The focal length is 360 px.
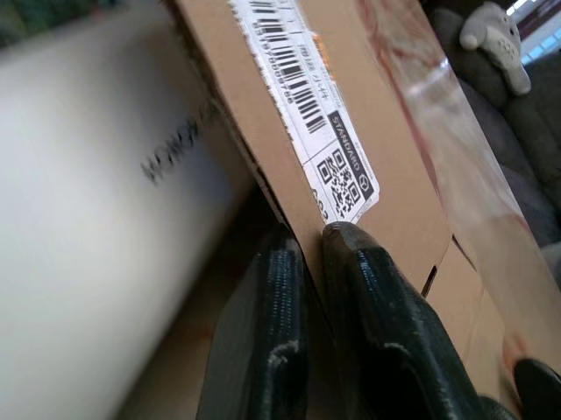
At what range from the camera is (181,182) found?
85 millimetres

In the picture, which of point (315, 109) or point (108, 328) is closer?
point (108, 328)

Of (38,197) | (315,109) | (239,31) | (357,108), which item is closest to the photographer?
(38,197)

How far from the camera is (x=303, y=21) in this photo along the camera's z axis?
12.8cm

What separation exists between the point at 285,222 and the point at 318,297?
2.0cm

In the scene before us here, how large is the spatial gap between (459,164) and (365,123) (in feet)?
0.555

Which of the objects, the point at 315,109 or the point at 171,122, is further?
the point at 315,109

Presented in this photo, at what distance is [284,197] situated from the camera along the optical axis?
9.2cm

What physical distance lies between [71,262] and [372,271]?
5.7 cm

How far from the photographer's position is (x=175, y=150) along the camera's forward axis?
0.278 ft

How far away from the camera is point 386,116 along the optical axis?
0.567 feet

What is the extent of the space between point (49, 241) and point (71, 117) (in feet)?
0.086

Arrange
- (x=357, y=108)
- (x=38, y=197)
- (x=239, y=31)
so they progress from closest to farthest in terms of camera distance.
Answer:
1. (x=38, y=197)
2. (x=239, y=31)
3. (x=357, y=108)

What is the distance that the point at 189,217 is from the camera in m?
0.085

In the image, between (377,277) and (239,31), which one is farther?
(239,31)

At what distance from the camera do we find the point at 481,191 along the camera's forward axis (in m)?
0.284

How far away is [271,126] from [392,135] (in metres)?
0.094

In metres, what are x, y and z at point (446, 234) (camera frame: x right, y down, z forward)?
(0.087, 0.014, 0.189)

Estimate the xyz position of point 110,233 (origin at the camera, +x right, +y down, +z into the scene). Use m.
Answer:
(-0.035, 0.005, 0.073)

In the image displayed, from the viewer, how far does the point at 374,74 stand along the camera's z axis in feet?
0.597

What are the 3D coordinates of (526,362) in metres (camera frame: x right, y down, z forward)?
(0.118, 0.075, 0.171)

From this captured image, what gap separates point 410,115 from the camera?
265mm

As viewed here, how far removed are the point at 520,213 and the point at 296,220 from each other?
1.004ft
